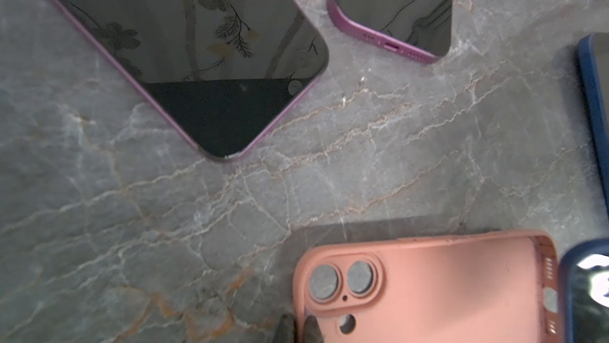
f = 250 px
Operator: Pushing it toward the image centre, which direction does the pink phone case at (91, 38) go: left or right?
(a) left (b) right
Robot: b
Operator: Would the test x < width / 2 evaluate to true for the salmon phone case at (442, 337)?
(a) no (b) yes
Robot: a
